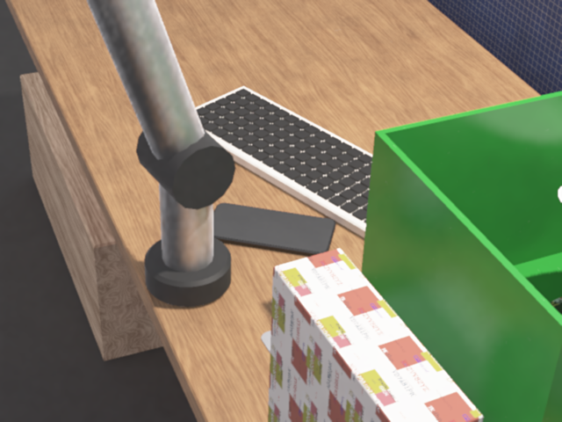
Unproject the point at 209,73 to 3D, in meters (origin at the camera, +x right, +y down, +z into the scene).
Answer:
(-0.105, -0.202, 1.540)

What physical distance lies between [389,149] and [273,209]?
0.32 meters

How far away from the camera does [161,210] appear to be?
108.7cm

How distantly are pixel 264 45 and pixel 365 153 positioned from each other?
35.5cm

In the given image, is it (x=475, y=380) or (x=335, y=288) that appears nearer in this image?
(x=335, y=288)

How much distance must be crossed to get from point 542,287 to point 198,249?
1.251 ft

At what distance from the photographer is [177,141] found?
1008 millimetres

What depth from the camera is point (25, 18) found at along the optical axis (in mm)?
1667

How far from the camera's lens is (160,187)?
1.07m

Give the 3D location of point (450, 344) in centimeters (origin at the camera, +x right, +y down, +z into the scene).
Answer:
(15.4, 12.0, 94.9)

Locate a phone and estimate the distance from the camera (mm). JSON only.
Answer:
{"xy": [272, 229], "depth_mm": 1221}

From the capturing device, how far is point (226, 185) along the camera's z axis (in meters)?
1.06

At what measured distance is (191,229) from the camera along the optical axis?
1.08 m

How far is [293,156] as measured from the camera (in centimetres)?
133.9

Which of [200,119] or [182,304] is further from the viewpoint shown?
[200,119]

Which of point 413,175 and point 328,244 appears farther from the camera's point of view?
point 328,244

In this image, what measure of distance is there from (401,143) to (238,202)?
0.32 metres

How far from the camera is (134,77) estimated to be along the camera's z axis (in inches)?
37.48
